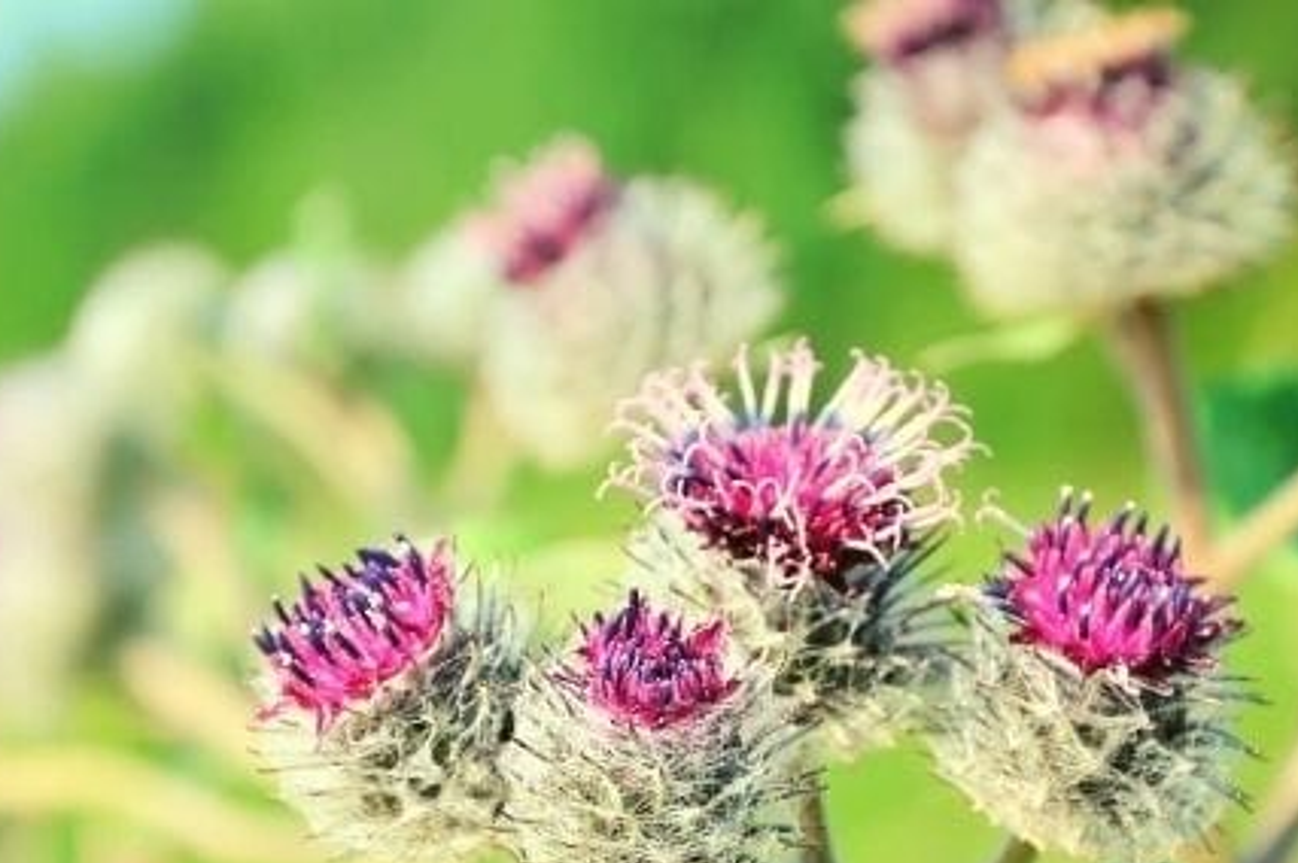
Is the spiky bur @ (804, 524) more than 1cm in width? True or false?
true
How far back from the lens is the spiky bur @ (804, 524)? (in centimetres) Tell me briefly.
33.2cm.
